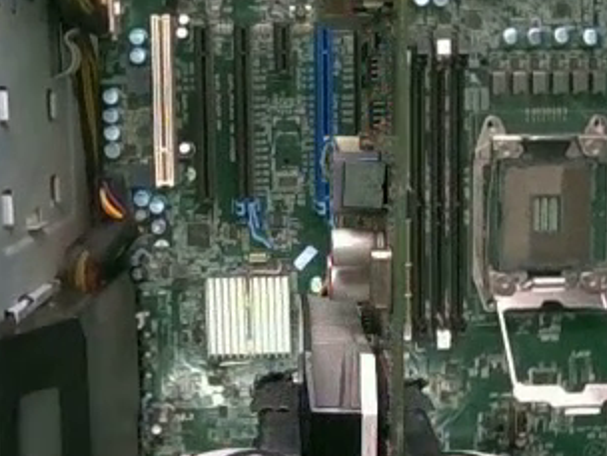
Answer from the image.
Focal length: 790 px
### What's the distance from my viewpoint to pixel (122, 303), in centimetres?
Roughly 36.6 centimetres from the viewpoint.

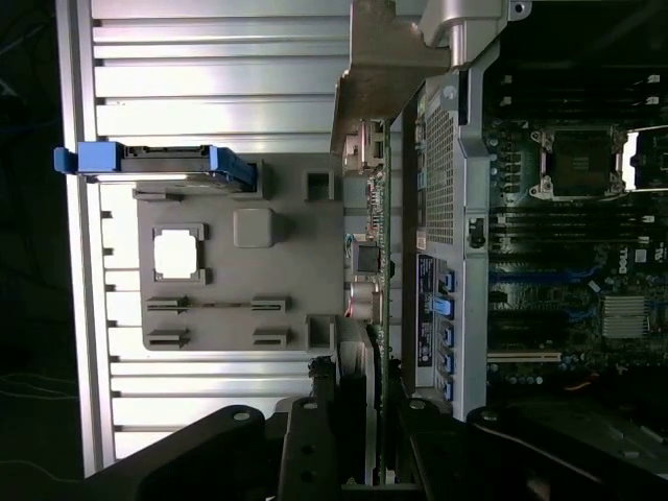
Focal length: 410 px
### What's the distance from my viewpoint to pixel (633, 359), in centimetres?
Roughly 42.8 centimetres from the viewpoint.

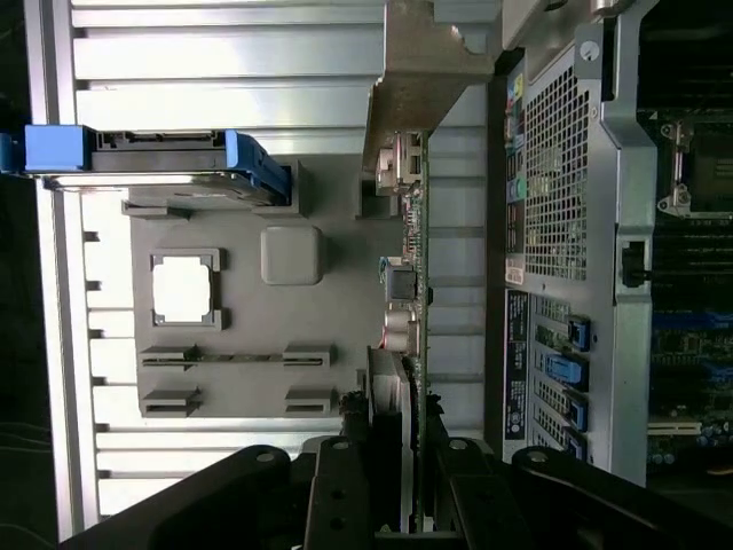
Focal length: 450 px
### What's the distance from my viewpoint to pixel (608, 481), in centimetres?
Roughly 9.1 centimetres from the viewpoint.

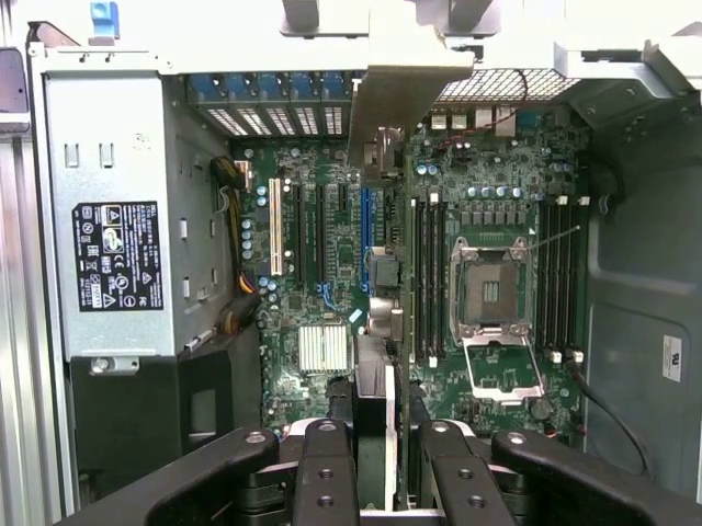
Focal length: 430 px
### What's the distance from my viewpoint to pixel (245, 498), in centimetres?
Roughly 9.8 centimetres from the viewpoint.

